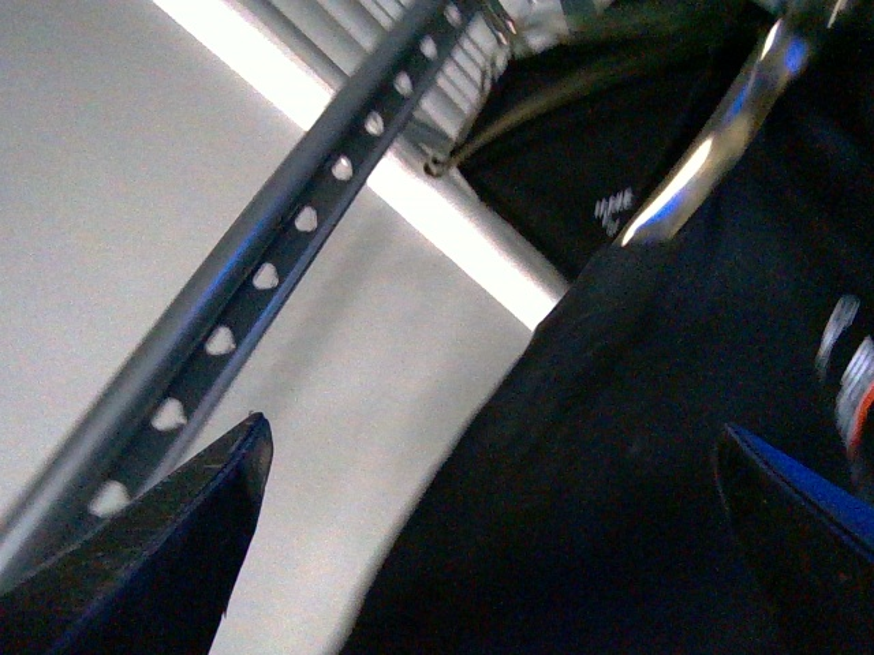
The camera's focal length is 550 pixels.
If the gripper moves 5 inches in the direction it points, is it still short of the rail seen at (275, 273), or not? Yes
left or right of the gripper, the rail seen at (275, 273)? left
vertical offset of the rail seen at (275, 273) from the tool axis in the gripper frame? Down: 3.7 inches
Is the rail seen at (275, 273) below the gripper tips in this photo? No
